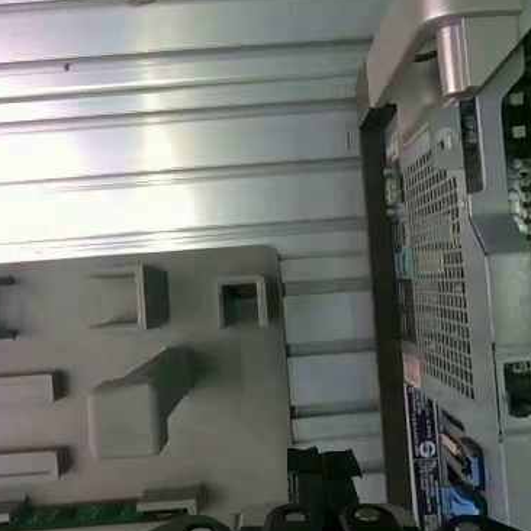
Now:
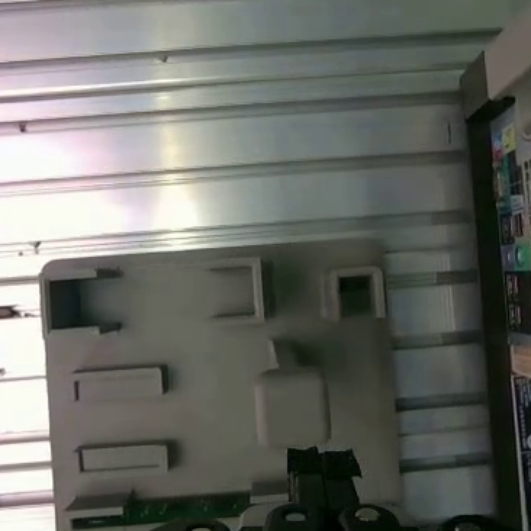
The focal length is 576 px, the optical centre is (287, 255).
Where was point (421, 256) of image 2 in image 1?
[318, 263]
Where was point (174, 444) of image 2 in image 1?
[66, 451]
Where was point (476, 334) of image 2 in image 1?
[372, 342]
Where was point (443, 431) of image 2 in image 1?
[339, 439]
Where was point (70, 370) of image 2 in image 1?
out of view
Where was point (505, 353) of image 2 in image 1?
[398, 360]
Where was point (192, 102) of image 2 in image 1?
[96, 109]
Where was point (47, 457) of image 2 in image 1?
out of view
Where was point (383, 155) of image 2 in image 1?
[281, 163]
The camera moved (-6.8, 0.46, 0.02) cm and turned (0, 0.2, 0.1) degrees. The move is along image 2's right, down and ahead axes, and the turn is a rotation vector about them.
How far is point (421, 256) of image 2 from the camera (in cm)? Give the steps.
Same point in image 1: (318, 263)
Lens distortion: small
Corrected for the turn = (318, 263) rotated by (0, -0.2, -0.1) degrees = (316, 263)
Disparity in x = 316 - 421 = -105 px
Pixels from centre = 316 - 287 = 29 px
Depth = (focal length * move right - pixels from centre * move ahead) / disparity = (576 * (-6.8) - 29 * 0.02) / (-105) = (-3916.8 - 0.58) / (-105) = -3917.38 / (-105) = 37.3 cm
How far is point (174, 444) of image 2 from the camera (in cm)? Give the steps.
Same point in image 1: (66, 451)
Lens distortion: small
Corrected for the turn = (66, 451) rotated by (0, -0.2, -0.1) degrees = (64, 452)
Disparity in x = 64 - 174 = -110 px
Pixels from centre = 64 - 287 = -223 px
Depth = (focal length * move right - pixels from centre * move ahead) / disparity = (576 * (-6.8) - (-223) * 0.02) / (-110) = (-3916.8 - (-4.46)) / (-110) = -3912.34 / (-110) = 35.6 cm
